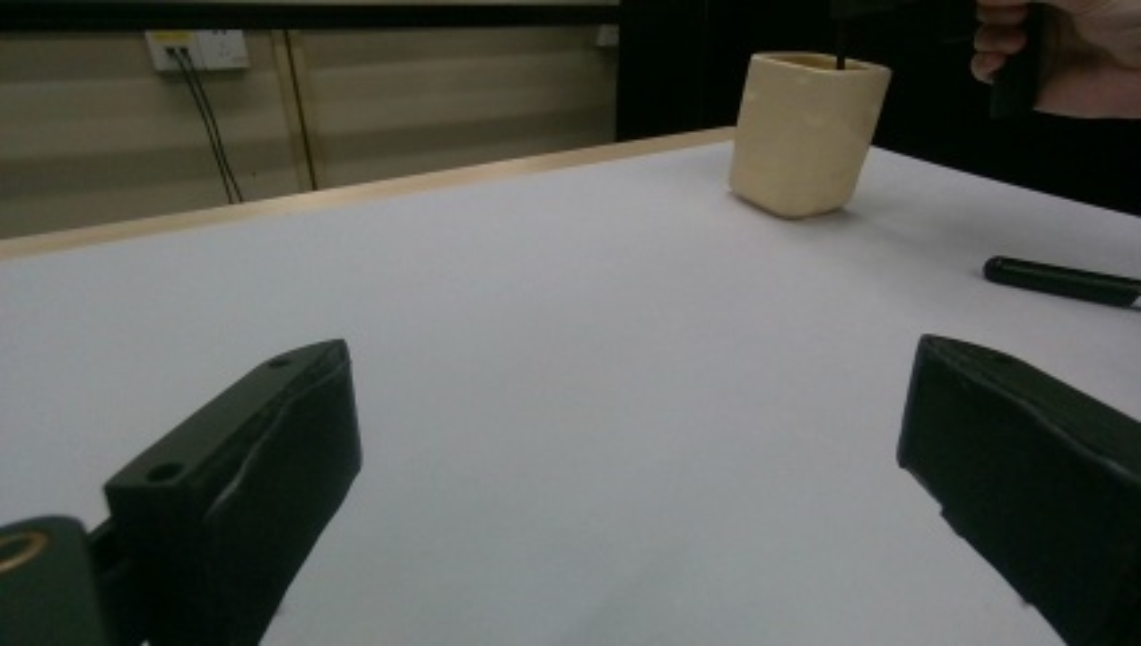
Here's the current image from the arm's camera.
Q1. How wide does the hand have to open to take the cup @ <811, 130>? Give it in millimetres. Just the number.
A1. 98

